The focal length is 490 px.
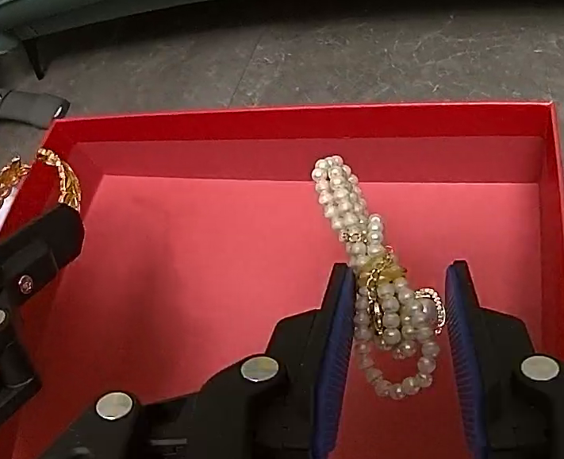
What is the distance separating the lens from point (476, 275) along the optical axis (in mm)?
173

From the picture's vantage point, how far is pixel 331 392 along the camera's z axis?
87 mm

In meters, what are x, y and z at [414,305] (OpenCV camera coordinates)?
(0.032, 0.020, 0.119)

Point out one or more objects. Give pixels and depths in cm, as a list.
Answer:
- gold clasp (381, 286): 12.2 cm

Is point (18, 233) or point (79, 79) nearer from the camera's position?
point (18, 233)

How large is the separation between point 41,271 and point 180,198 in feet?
0.392

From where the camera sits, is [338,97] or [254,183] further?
[338,97]

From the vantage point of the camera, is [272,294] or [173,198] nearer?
[272,294]

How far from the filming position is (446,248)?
18.3 cm

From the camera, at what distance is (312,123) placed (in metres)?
0.185

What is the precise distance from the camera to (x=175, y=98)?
0.926 meters

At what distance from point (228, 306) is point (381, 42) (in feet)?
2.367

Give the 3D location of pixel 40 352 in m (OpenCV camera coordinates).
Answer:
(-0.131, 0.069, 0.233)

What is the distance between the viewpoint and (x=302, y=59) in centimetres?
85.1

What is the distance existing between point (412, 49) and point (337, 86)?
146mm

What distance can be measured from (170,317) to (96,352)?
0.152 ft

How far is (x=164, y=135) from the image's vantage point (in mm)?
221

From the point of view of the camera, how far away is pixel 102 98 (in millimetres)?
1028
